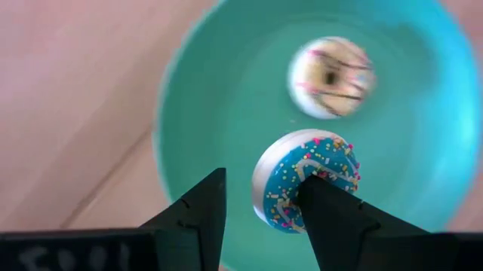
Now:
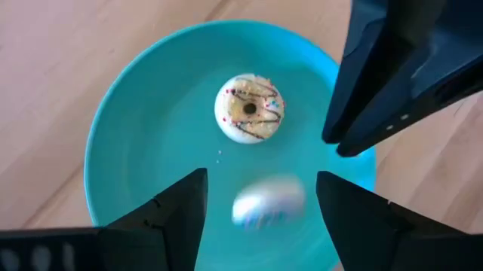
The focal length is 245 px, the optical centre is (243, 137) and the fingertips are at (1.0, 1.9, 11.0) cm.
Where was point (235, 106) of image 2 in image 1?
[315, 72]
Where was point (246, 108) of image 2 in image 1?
[328, 77]
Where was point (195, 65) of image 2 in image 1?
[272, 21]
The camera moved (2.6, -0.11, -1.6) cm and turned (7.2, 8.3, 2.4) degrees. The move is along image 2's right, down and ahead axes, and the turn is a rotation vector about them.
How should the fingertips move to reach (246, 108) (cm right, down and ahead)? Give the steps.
In image 1: (328, 77)
Lens distortion: small
Corrected for the turn = (328, 77) rotated by (-7.2, -8.3, -2.4) degrees = (287, 108)
Shift in x = 287 - 246 = 41 px
Pixels from centre = 287 - 243 = 44 px
Depth = (focal length * move right - pixels from centre * move ahead) / shift = (245 * 2.6 - 44 * (-1.6)) / 41 = (637 - (-70.4)) / 41 = 707.4 / 41 = 17.3 cm
Right of the camera = (x - centre x) * depth / focal length = (246 - 243) * 17.3 / 245 = 0.2 cm
Down from the camera = (y - centre y) * depth / focal length = (108 - 137) * 17.3 / 245 = -2.0 cm
Offset = (right, down, depth) - fingertips = (0.2, -2.0, 17.3) - (1.0, 1.9, 11.0) = (-0.8, -3.9, 6.3) cm
Between the fingers? no
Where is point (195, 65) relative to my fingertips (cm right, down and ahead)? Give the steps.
In image 1: (272, 21)
Lens distortion: small
Corrected for the turn = (272, 21) rotated by (-7.2, -8.3, -2.4) degrees = (232, 57)
Shift in x = 232 - 195 = 37 px
Pixels from centre = 232 - 243 = -11 px
Depth = (focal length * move right - pixels from centre * move ahead) / shift = (245 * 2.6 - (-11) * (-1.6)) / 37 = (637 - 17.6) / 37 = 619.4 / 37 = 16.7 cm
Right of the camera = (x - centre x) * depth / focal length = (195 - 243) * 16.7 / 245 = -3.3 cm
Down from the camera = (y - centre y) * depth / focal length = (65 - 137) * 16.7 / 245 = -4.9 cm
Offset = (right, down, depth) - fingertips = (-3.3, -4.9, 16.7) - (1.0, 1.9, 11.0) = (-4.3, -6.8, 5.7) cm
Between the fingers? no
